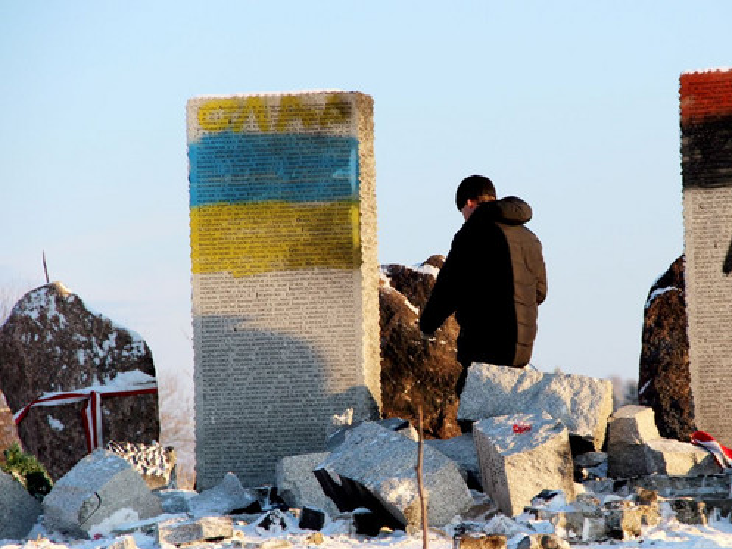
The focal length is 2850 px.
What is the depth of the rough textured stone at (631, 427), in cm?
1743.7
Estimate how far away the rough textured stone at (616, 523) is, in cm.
1407.0
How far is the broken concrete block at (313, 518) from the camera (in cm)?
1546.9
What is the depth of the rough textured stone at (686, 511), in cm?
1482.0
